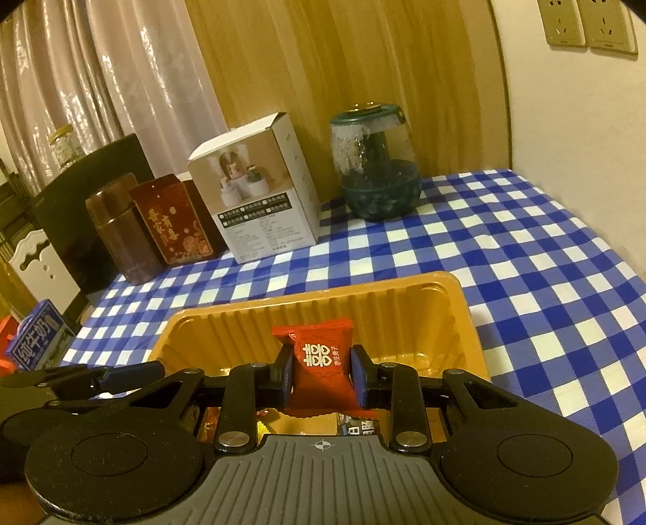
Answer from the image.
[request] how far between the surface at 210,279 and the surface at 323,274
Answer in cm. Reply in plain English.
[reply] Measured in 3D, the distance from the surface at 210,279 to the surface at 323,274 is 18.8 cm.
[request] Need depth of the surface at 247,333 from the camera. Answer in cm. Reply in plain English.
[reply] The surface at 247,333 lies at roughly 27.1 cm from the camera.
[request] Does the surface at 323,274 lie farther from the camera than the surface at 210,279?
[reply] No
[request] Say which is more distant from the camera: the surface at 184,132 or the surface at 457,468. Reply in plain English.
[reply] Of the pair the surface at 184,132 and the surface at 457,468, the one farther out is the surface at 184,132.
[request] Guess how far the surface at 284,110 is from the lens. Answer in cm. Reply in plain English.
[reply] The surface at 284,110 is at a depth of 43.9 cm.
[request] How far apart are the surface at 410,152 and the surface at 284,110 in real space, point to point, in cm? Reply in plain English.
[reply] From the surface at 410,152 to the surface at 284,110 it is 21.9 cm.
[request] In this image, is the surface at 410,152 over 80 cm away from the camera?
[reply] No
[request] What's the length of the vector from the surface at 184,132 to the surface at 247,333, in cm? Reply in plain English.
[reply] The Euclidean distance from the surface at 184,132 to the surface at 247,333 measures 132.4 cm.
